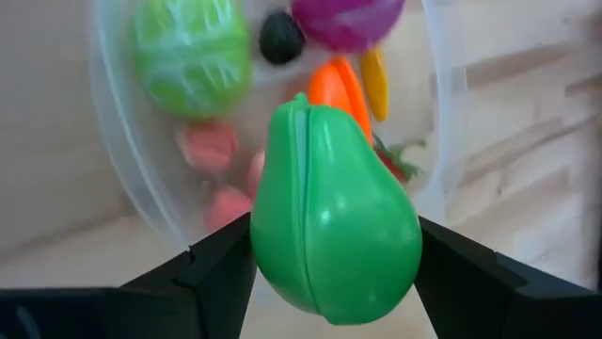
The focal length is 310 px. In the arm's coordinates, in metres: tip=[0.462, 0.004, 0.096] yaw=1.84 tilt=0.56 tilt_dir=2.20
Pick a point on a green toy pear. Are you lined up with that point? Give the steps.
Green toy pear: pixel (328, 221)
Spot straight below the gripper: (331, 225)
Error right in the image ≈ -0.019 m
Error up in the image ≈ 0.013 m
Image right, in the arm's axes = (cos(yaw), sin(yaw)) = (cos(1.84), sin(1.84)) = (-0.266, 0.964)
Image up, in the arm's axes = (-sin(yaw), cos(yaw)) = (-0.964, -0.266)
Move = error right · image right + error up · image up = -0.019 · (-0.266, 0.964) + 0.013 · (-0.964, -0.266) = (-0.007, -0.022) m
Target = tip + move = (0.462, 0.004) + (-0.007, -0.022) = (0.455, -0.018) m
Distance to move = √((-0.007)² + (-0.022)²) = 0.023 m
Lined up (within 0.02 m)? 0.023 ≥ 0.02, so no
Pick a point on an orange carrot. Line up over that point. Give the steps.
Orange carrot: pixel (340, 89)
Spot straight below the gripper: (331, 225)
Error right in the image ≈ 0.040 m
Error up in the image ≈ 0.054 m
Image right, in the arm's axes = (cos(yaw), sin(yaw)) = (cos(1.84), sin(1.84)) = (-0.266, 0.964)
Image up, in the arm's axes = (-sin(yaw), cos(yaw)) = (-0.964, -0.266)
Move = error right · image right + error up · image up = 0.040 · (-0.266, 0.964) + 0.054 · (-0.964, -0.266) = (-0.063, 0.024) m
Target = tip + move = (0.462, 0.004) + (-0.063, 0.024) = (0.399, 0.028) m
Distance to move = √((-0.063)² + 0.024²) = 0.067 m
Lined up before moving (within 0.02 m)? 0.067 ≥ 0.02, so no
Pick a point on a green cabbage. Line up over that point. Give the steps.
Green cabbage: pixel (193, 56)
Spot straight below the gripper: (331, 225)
Error right in the image ≈ -0.037 m
Error up in the image ≈ 0.062 m
Image right, in the arm's axes = (cos(yaw), sin(yaw)) = (cos(1.84), sin(1.84)) = (-0.266, 0.964)
Image up, in the arm's axes = (-sin(yaw), cos(yaw)) = (-0.964, -0.266)
Move = error right · image right + error up · image up = -0.037 · (-0.266, 0.964) + 0.062 · (-0.964, -0.266) = (-0.050, -0.052) m
Target = tip + move = (0.462, 0.004) + (-0.050, -0.052) = (0.412, -0.048) m
Distance to move = √((-0.050)² + (-0.052)²) = 0.072 m
Lined up before moving (within 0.02 m)? 0.072 ≥ 0.02, so no
